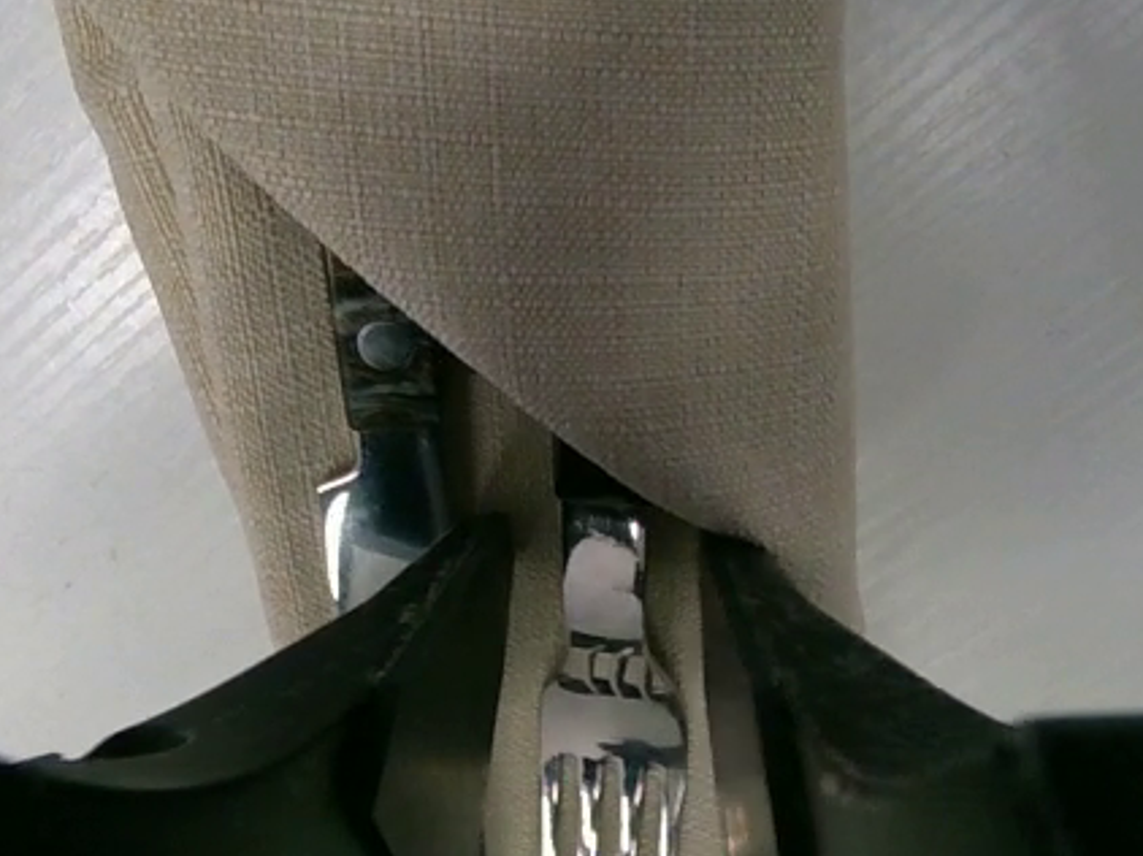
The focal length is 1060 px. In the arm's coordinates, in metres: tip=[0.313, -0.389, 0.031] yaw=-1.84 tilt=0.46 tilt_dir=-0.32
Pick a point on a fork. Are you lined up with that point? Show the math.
Fork: pixel (608, 716)
Going straight down, the gripper lands at: (599, 536)
Error right in the picture ≈ 0.001 m
Error up in the picture ≈ -0.026 m
Picture right, in the arm's axes = (cos(yaw), sin(yaw)) = (cos(-1.84), sin(-1.84)) = (-0.266, -0.964)
Picture up, in the arm's axes = (-sin(yaw), cos(yaw)) = (0.964, -0.266)
Move = error right · picture right + error up · picture up = 0.001 · (-0.266, -0.964) + (-0.026) · (0.964, -0.266) = (-0.025, 0.006) m
New position = tip + move = (0.313, -0.389) + (-0.025, 0.006) = (0.288, -0.383) m
Distance to move = √((-0.025)² + 0.006²) = 0.026 m
Lined up (within 0.02 m)? 0.026 ≥ 0.02, so no
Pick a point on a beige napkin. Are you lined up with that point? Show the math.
Beige napkin: pixel (480, 25)
Going straight down, the gripper lands at: (599, 536)
Error right in the picture ≈ -0.011 m
Error up in the picture ≈ 0.069 m
Picture right, in the arm's axes = (cos(yaw), sin(yaw)) = (cos(-1.84), sin(-1.84)) = (-0.266, -0.964)
Picture up, in the arm's axes = (-sin(yaw), cos(yaw)) = (0.964, -0.266)
Move = error right · picture right + error up · picture up = -0.011 · (-0.266, -0.964) + 0.069 · (0.964, -0.266) = (0.069, -0.008) m
New position = tip + move = (0.313, -0.389) + (0.069, -0.008) = (0.382, -0.397) m
Distance to move = √(0.069² + (-0.008)²) = 0.069 m
Lined up (within 0.02 m)? 0.069 ≥ 0.02, so no
